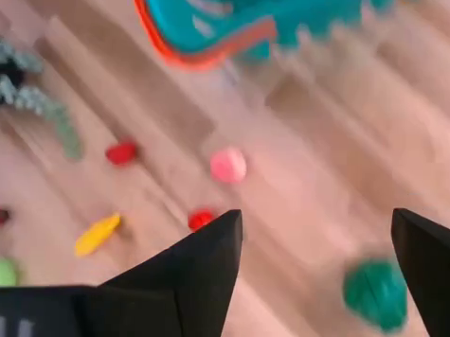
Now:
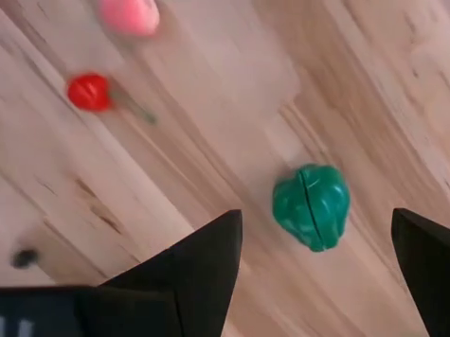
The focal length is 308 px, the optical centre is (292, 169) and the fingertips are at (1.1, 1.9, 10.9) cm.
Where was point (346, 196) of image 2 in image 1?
[402, 283]
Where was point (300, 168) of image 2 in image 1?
[362, 263]
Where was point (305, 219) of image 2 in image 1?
[371, 304]
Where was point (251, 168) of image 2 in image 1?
[324, 268]
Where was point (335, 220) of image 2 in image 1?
[397, 303]
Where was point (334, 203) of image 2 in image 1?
[393, 290]
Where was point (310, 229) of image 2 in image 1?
[376, 312]
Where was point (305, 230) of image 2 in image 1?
[372, 314]
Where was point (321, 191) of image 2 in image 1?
[381, 281]
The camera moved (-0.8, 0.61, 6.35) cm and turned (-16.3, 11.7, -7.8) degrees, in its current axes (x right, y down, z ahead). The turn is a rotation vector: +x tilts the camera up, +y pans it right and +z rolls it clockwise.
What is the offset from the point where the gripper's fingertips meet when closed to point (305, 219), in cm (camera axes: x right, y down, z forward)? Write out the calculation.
In image 1: (371, 304)
Lens distortion: small
Without the rotation = (371, 304) rotated by (16.3, -11.7, 7.8) degrees = (291, 211)
Shift in x = 291 − 305 = -14 px
Pixels from centre = 291 − 292 = -1 px
Depth = (focal length × move right − pixels from centre × move ahead) / shift = (308 × (-0.8) − (-1) × 6.35) / (-14) = (-246.4 − (-6.35)) / (-14) = -240.05 / (-14) = 17.1 cm
Right of the camera = (x − centre x) × depth / focal length = (305 − 292) × 17.1 / 308 = 0.7 cm
Down from the camera = (y − centre y) × depth / focal length = (219 − 169) × 17.1 / 308 = 2.8 cm
From the fingertips = (right, down, depth) − fingertips = (0.7, 2.8, 17.1) − (1.1, 1.9, 10.9) = (-0.4, 0.9, 6.2) cm
Would the fingertips close on that exact spot? no
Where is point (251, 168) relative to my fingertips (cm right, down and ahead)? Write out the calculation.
In image 1: (324, 268)
Lens distortion: small
Without the rotation = (324, 268) rotated by (16.3, -11.7, 7.8) degrees = (253, 176)
Shift in y = 176 − 168 = 8 px, too small to triangulate
Estimated depth ≈ 21.7 cm
Right of the camera = (x − centre x) × depth / focal length = (251 − 292) × 21.7 / 308 = -2.9 cm
Down from the camera = (y − centre y) × depth / focal length = (168 − 169) × 21.7 / 308 = -0.1 cm
From the fingertips = (right, down, depth) − fingertips = (-2.9, -0.1, 21.7) − (1.1, 1.9, 10.9) = (-4.0, -2.0, 10.8) cm
Would the fingertips close on that exact spot? no
